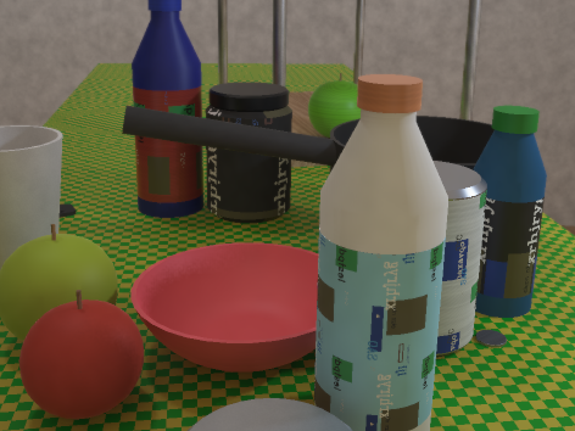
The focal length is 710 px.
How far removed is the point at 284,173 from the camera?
0.66 m

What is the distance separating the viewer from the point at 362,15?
3.932ft

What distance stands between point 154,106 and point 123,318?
29.6cm

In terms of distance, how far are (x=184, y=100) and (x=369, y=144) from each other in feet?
1.16

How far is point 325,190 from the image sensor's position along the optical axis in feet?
1.11

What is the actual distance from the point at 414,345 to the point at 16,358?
0.817 feet

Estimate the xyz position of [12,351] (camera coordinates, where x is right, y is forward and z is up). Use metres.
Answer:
(-0.169, 0.455, -0.083)

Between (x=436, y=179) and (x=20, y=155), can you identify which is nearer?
(x=436, y=179)

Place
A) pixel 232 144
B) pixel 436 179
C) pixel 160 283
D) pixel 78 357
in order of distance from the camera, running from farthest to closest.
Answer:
pixel 232 144 → pixel 160 283 → pixel 78 357 → pixel 436 179

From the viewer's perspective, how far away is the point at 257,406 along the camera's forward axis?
0.34 meters

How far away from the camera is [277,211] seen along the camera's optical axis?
2.187 ft

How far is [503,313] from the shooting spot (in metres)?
0.50

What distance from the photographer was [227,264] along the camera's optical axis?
1.675 feet

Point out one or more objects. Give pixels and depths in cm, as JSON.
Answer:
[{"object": "bottle", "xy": [381, 274], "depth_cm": 32.7}, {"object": "jar", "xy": [245, 174], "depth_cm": 64.3}, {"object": "cup", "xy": [5, 190], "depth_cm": 48.9}, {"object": "coin", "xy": [491, 339], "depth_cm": 46.9}]

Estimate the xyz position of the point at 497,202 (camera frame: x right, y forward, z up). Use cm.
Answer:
(14.1, 47.4, 0.9)

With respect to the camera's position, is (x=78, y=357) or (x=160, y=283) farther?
(x=160, y=283)

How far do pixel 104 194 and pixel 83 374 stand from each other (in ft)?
1.30

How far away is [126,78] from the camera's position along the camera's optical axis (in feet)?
4.59
